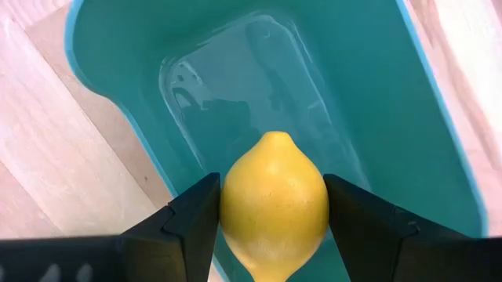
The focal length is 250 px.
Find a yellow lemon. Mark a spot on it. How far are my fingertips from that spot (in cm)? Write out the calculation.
Where the fingertips would meet: at (276, 187), depth ≈ 11.0 cm
Yellow lemon: at (274, 207), depth ≈ 8.6 cm
Forward = object depth − fingertip depth = 8.6 − 11.0 = -2.4 cm
Right of the fingertips ≈ -0.3 cm
Down from the fingertips ≈ 0.3 cm
Straight-line distance = √(forward² + right² + down²) = √((-2.4)² + (-0.3)² + 0.3²) = 2.4 cm
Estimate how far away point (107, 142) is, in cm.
13.5
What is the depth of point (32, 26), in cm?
12.7
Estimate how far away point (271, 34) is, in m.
0.140
